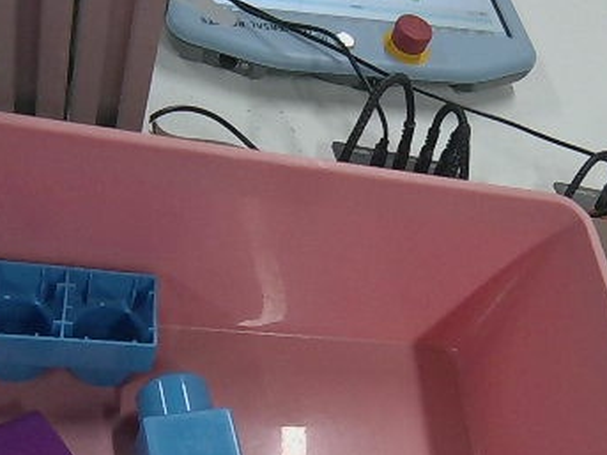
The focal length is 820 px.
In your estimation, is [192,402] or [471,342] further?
[471,342]

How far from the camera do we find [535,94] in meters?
0.711

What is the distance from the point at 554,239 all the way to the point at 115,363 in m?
0.172

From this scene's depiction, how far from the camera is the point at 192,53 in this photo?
60.4cm

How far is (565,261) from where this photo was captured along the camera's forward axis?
0.309 meters

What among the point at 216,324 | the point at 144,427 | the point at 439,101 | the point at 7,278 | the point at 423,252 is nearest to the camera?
the point at 144,427

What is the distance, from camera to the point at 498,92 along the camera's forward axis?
696mm

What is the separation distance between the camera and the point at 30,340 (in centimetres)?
28.1

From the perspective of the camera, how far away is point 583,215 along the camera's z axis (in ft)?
1.005

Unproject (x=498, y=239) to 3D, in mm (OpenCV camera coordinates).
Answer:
(76, 5, 319)

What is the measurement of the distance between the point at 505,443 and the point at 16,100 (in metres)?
0.244

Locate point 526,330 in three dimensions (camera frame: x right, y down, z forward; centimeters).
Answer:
(9.0, 4.1, 32.4)

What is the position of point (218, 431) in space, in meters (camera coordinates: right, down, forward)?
(-0.030, 0.071, 0.283)

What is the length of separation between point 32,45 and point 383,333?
0.184 metres

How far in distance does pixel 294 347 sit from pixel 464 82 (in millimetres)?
363

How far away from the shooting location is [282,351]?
1.145ft

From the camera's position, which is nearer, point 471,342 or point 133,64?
point 133,64

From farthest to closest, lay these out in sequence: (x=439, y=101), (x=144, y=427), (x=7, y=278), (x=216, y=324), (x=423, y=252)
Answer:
1. (x=439, y=101)
2. (x=216, y=324)
3. (x=423, y=252)
4. (x=7, y=278)
5. (x=144, y=427)

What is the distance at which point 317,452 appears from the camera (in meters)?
0.324

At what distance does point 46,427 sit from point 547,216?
0.644 ft

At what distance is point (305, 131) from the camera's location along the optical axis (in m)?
0.597

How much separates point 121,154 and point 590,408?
182mm

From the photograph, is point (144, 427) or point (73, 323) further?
point (73, 323)
